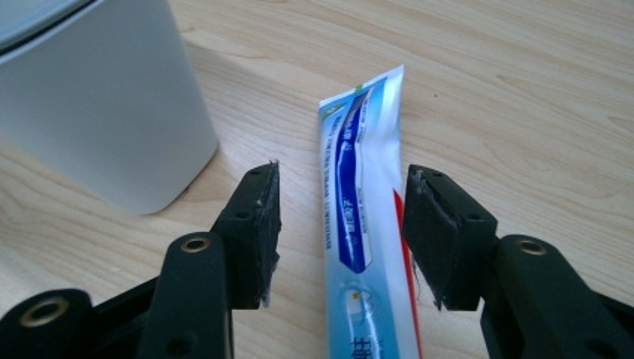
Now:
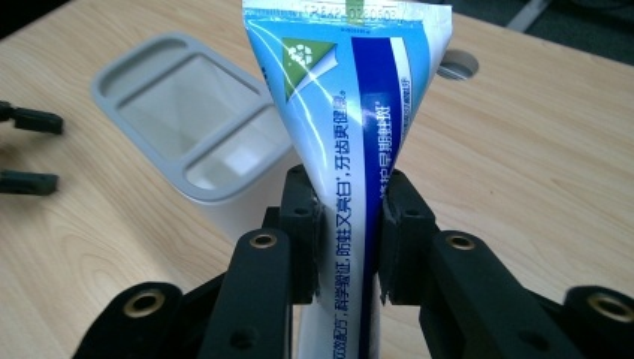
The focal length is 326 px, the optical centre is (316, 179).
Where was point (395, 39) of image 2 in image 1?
moved
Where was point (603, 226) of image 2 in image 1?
[555, 118]
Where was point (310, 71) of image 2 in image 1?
moved
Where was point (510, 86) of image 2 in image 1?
out of view
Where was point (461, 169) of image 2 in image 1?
hidden
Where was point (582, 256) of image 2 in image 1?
[539, 153]
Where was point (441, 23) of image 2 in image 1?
moved
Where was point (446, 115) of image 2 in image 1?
[373, 15]
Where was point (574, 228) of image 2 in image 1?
[528, 123]
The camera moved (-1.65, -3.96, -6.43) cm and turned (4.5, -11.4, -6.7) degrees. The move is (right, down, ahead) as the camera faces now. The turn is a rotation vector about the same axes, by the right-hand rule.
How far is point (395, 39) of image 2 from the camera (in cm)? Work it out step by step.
Match in image 1: it moved, so can't triangulate
Depth ≈ 8.3 cm
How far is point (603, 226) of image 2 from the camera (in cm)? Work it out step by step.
Match in image 1: (555, 118)
Lens distortion: small
With the camera's turn undone = (555, 118) rotated by (-4.5, 11.4, 6.7) degrees = (676, 173)
Disparity in x = 676 - 603 = 73 px
Pixels from centre = 676 - 316 = 360 px
Depth = (focal length · move right - pixels from centre · move ahead) / disparity = (326 · (-1.65) - 360 · (-6.43)) / 73 = (-537.9 - (-2314.8)) / 73 = 1776.9 / 73 = 24.3 cm
